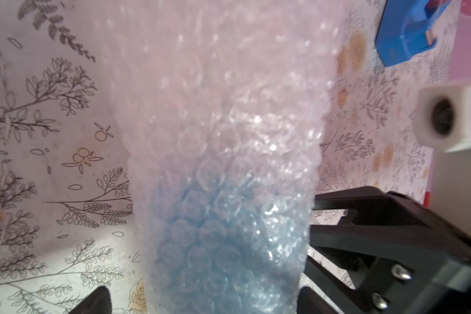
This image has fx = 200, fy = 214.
Give me the in-plane correction for aiming the gripper at the bubble wrap near column 220, row 118. Give it in cm. Digits only. Positive means right and up. -> [+0.4, +7.6]
